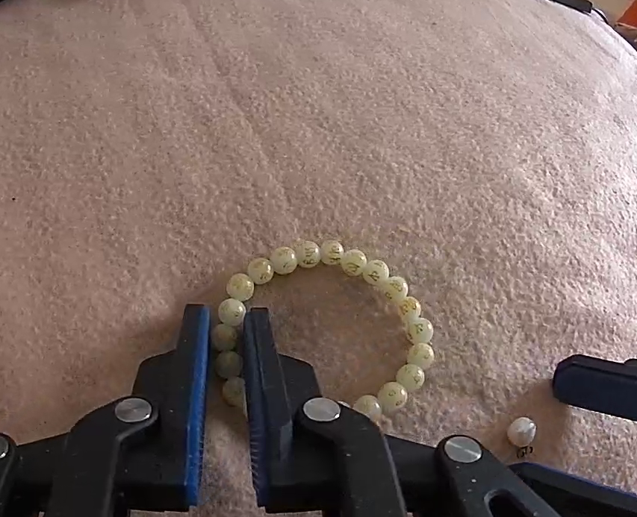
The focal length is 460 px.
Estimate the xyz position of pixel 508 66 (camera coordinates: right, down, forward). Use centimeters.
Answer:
(11.2, -10.2, 23.0)

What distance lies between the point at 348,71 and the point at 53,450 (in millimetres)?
180

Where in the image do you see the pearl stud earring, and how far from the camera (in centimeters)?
(521, 433), 12.2 centimeters

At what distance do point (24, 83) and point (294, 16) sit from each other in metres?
0.133

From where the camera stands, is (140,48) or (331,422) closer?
(331,422)

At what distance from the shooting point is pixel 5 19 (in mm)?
166

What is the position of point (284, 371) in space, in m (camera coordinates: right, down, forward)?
(-0.007, 0.025, 0.100)

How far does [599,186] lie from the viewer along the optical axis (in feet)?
0.634

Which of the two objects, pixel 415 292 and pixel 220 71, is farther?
pixel 220 71

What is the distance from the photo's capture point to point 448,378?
0.127 meters

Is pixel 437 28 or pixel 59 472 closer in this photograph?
pixel 59 472

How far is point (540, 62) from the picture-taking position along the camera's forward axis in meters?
0.245

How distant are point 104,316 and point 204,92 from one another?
9.7cm

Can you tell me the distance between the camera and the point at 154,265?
124 mm

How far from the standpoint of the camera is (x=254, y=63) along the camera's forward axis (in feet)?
0.589

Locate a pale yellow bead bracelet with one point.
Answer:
[382, 283]

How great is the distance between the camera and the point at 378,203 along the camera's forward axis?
15.4 cm

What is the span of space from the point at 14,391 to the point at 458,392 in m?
0.120

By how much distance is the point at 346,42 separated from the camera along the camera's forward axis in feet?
0.665
